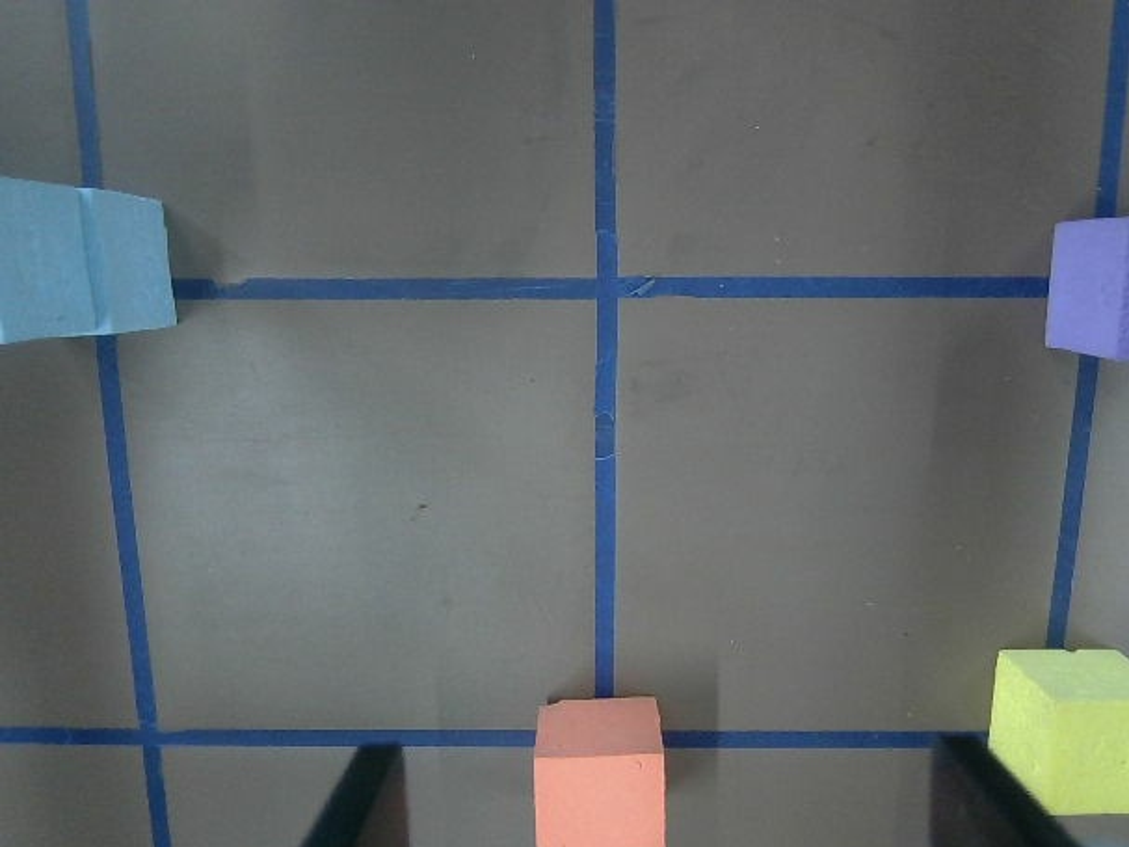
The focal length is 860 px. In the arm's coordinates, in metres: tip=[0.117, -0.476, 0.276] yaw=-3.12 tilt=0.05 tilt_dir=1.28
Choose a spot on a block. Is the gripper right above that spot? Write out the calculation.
Block: at (597, 752)
Where the gripper would land: (632, 486)
Offset right in the image ≈ -0.019 m
Offset up in the image ≈ -0.118 m
Image right, in the arm's axes = (cos(yaw), sin(yaw)) = (cos(-3.12), sin(-3.12)) = (-1.000, -0.022)
Image up, in the arm's axes = (-sin(yaw), cos(yaw)) = (0.022, -1.000)
Move = offset right × image right + offset up × image up = -0.019 × (-1.000, -0.022) + (-0.118) × (0.022, -1.000) = (0.016, 0.118) m
Target = tip + move = (0.117, -0.476) + (0.016, 0.118) = (0.133, -0.358) m
Distance to move = √(0.016² + 0.118²) = 0.119 m
Lined up (within 0.02 m)? 0.119 ≥ 0.02, so no
